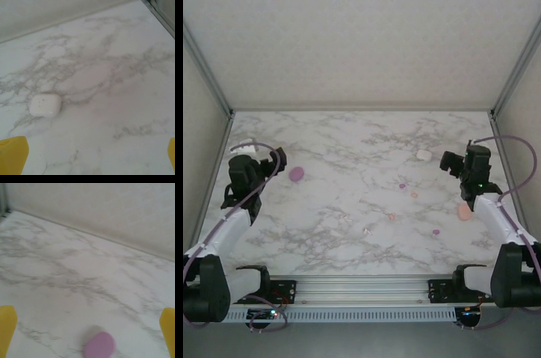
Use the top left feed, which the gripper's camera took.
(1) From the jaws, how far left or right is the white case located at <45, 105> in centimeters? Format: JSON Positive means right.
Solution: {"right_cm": -9.8}
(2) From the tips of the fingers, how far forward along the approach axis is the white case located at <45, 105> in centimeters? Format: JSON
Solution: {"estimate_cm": 15.4}
